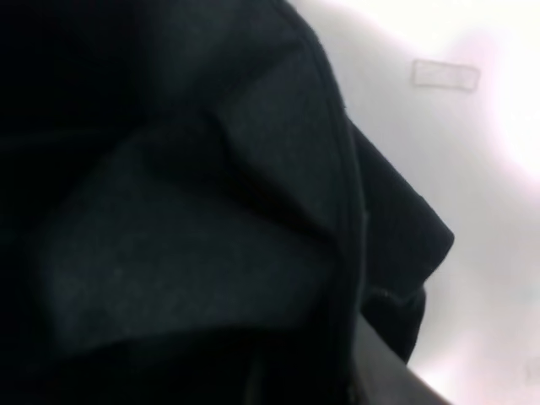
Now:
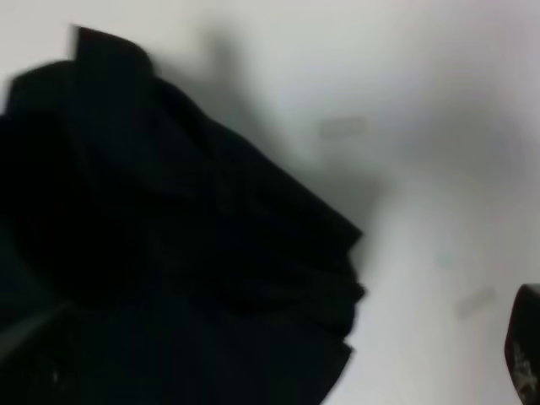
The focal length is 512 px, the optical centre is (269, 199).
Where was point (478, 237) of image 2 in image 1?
out of view
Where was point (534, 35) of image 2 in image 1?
out of view
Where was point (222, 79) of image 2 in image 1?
out of view
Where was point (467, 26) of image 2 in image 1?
out of view
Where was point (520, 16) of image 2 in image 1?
out of view
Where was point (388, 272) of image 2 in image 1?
[452, 299]
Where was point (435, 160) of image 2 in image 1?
out of view
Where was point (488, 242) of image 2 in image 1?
out of view
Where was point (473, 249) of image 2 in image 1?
out of view
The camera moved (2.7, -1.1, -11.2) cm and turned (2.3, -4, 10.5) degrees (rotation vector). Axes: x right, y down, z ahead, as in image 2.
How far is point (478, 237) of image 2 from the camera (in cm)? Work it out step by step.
Same point in image 1: out of view, so can't triangulate
Estimated depth: about 34.0 cm
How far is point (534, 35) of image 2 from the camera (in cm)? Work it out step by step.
Same point in image 1: out of view, so can't triangulate
Estimated depth: about 33.7 cm
